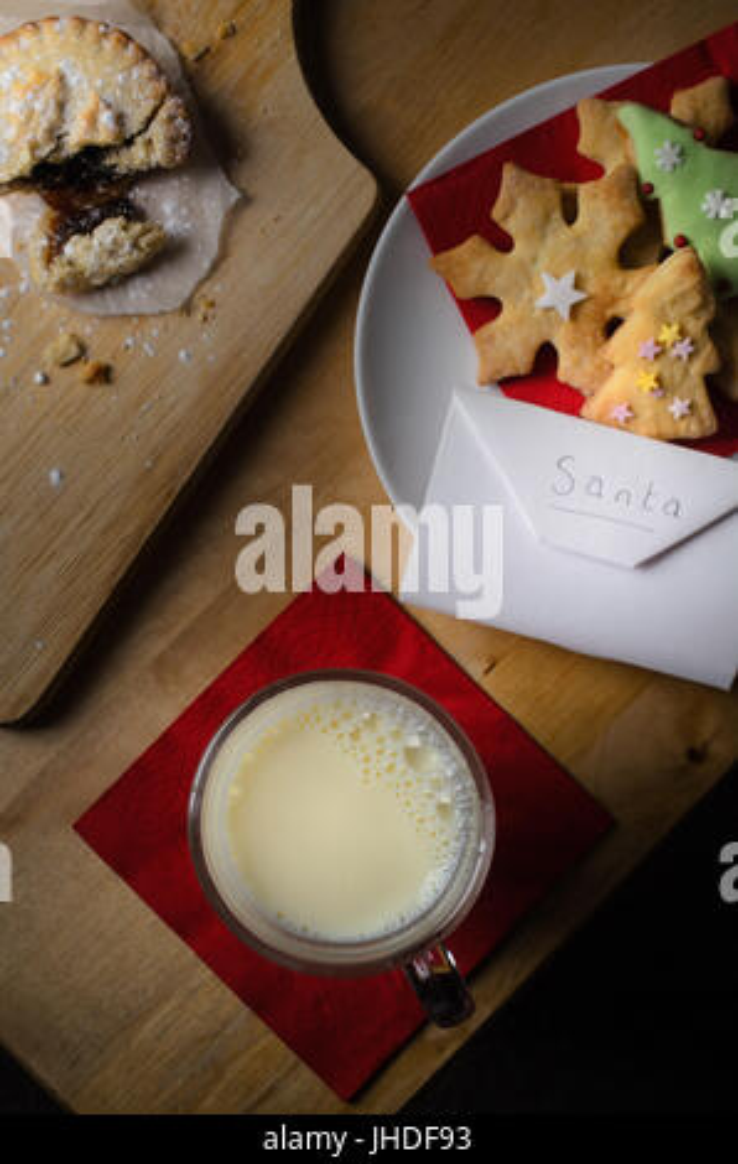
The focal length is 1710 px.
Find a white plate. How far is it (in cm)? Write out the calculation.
Location: (424, 308)
Edge pixels: (380, 476), (538, 85)
Size in pixels = √((538 − 380)² + (476 − 85)²) = 422 px
Real size ≈ 13.3 cm
Depth = focal length × real size ÷ size in pixels = 1710 × 13.3 ÷ 422 = 53.9 cm
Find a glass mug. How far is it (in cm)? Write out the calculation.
Location: (407, 929)
Edge pixels: (268, 687), (454, 1024)
Size in pixels = √((454 − 268)² + (1024 − 687)²) = 385 px
Real size ≈ 11.6 cm
Depth = focal length × real size ÷ size in pixels = 1710 × 11.6 ÷ 385 = 51.5 cm
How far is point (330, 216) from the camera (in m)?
0.543
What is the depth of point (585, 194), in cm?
52.9
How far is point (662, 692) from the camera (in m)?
0.538
